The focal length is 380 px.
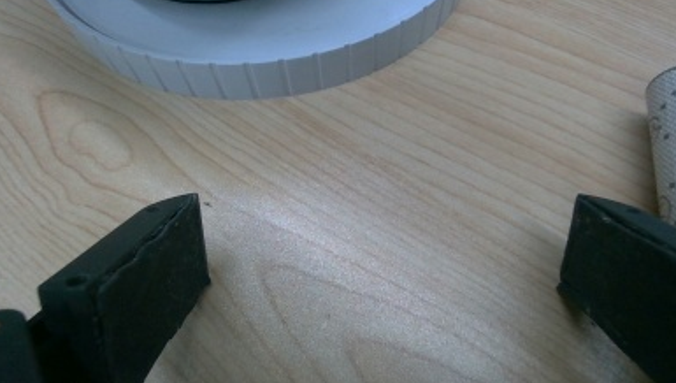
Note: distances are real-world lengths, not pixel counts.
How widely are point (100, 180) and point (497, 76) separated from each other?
12.7cm

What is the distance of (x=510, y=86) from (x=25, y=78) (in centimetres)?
16.1

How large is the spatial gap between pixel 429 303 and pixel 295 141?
59mm

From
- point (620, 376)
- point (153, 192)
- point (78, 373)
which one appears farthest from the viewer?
point (153, 192)

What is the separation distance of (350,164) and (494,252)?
0.150 ft

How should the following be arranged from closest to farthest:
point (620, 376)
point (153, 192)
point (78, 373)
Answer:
point (78, 373)
point (620, 376)
point (153, 192)

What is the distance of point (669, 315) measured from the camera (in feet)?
0.196

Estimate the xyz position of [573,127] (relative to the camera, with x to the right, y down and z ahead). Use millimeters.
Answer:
(72, -20, 114)

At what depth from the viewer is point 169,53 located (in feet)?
0.381

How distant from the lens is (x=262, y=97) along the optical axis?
12.2 centimetres

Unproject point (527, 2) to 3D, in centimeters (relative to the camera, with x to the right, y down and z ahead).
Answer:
(7.2, -7.1, 13.9)

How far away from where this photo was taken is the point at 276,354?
89 mm

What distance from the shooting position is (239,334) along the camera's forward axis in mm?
92

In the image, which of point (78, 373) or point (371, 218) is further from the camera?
point (371, 218)

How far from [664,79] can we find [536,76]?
3.4 cm

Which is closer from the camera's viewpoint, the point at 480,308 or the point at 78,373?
the point at 78,373

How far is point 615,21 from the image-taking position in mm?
134

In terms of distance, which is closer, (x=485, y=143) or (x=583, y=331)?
(x=583, y=331)

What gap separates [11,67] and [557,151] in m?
0.181

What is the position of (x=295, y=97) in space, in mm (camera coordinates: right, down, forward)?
(-13, -30, 122)

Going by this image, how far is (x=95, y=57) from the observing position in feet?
0.437

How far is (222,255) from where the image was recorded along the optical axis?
0.330 ft

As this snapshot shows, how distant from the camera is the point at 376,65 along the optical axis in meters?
0.124
